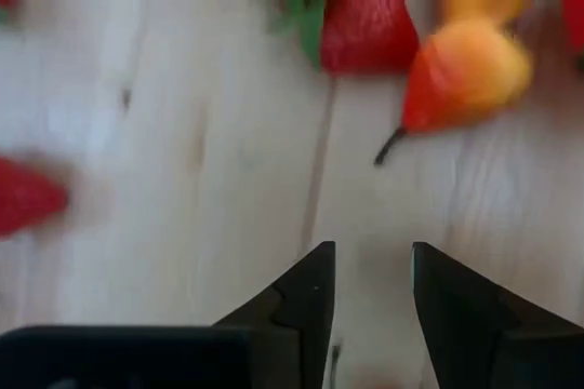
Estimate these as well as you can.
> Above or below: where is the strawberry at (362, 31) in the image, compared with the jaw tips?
above
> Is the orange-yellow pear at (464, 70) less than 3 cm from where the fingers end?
no
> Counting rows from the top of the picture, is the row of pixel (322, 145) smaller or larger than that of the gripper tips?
smaller
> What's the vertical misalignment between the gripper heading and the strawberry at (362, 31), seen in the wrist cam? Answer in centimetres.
up 6.4 cm
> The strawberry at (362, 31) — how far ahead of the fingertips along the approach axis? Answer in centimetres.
around 0.6 cm
